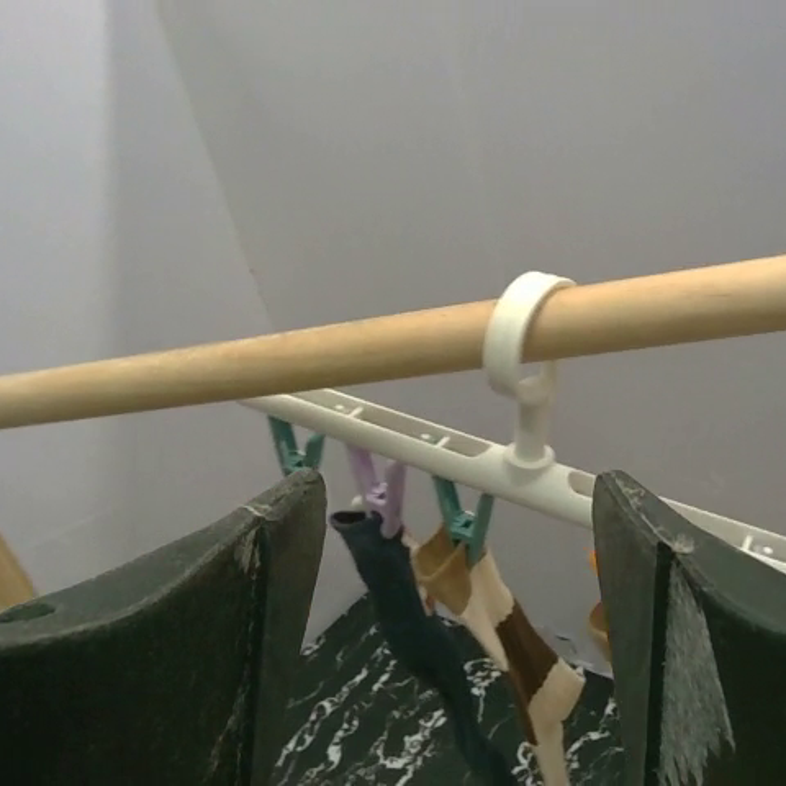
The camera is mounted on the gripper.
the teal clip at (285, 438) left or right of hand = left
end effector to the teal clip at (285, 438) axial = 17 cm
